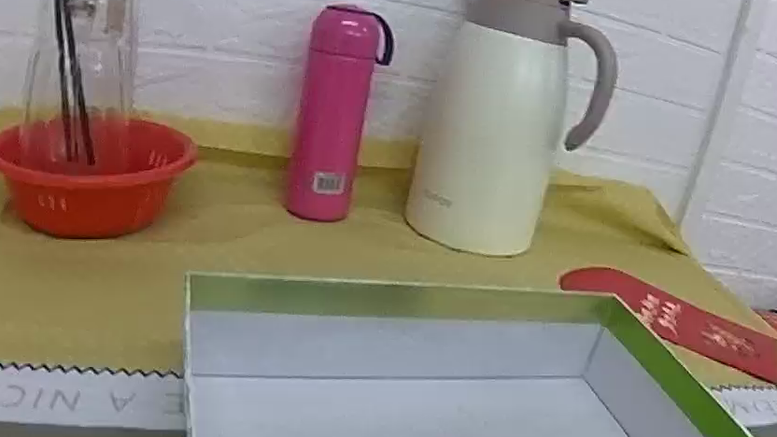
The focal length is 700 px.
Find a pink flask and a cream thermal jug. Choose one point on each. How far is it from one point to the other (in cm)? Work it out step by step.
Pink flask: pixel (331, 111), depth ~ 60.7 cm
Cream thermal jug: pixel (498, 119), depth ~ 60.6 cm
Difference across the image ~ 14.9 cm
Depth difference = 60.7 - 60.6 = 0.1 cm
Straight-line distance = sqrt(difference across the image**2 + depth difference**2) = sqrt(14.9**2 + 0.1**2) = 14.9 cm
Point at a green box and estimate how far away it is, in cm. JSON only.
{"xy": [699, 414], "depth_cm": 36.7}
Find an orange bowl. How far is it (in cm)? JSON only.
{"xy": [92, 186], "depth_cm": 47.2}
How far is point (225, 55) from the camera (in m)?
0.63
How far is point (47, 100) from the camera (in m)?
0.49
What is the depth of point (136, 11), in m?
0.59
